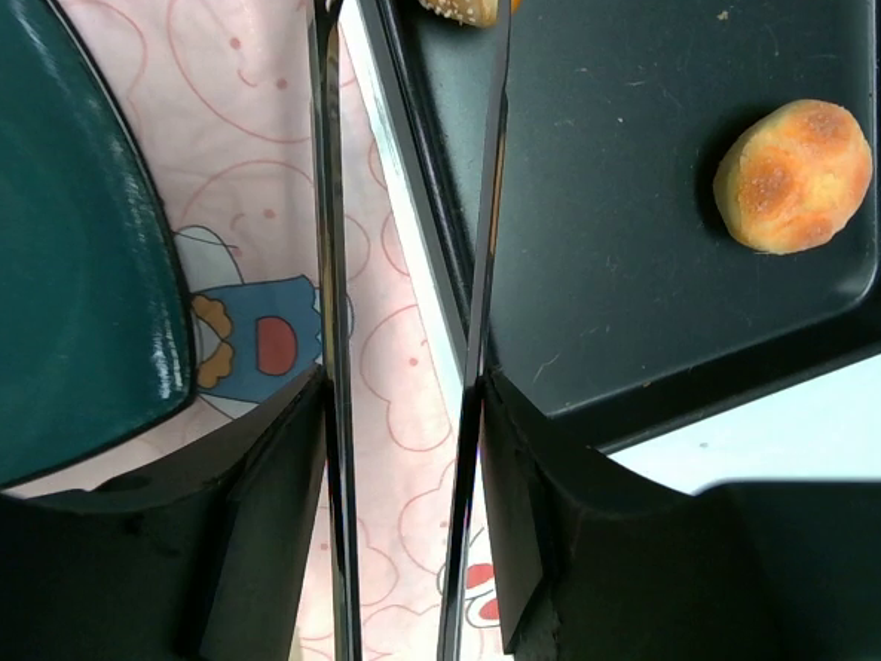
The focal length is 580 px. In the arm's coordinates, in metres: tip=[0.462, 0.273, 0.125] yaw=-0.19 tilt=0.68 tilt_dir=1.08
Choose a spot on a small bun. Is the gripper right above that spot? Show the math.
Small bun: at (792, 174)
Where the gripper would land: (356, 294)
Offset right in the picture ≈ 0.173 m
Offset up in the picture ≈ 0.052 m
Picture right, in the arm's axes = (cos(yaw), sin(yaw)) = (cos(-0.19), sin(-0.19)) = (0.982, -0.189)
Picture up, in the arm's axes = (-sin(yaw), cos(yaw)) = (0.189, 0.982)
Move = offset right × picture right + offset up × picture up = 0.173 × (0.982, -0.189) + 0.052 × (0.189, 0.982) = (0.180, 0.018) m
Goal = tip + move = (0.462, 0.273) + (0.180, 0.018) = (0.642, 0.291) m
Distance to move = √(0.180² + 0.018²) = 0.181 m
Lined up (within 0.02 m)? 0.181 ≥ 0.02, so no
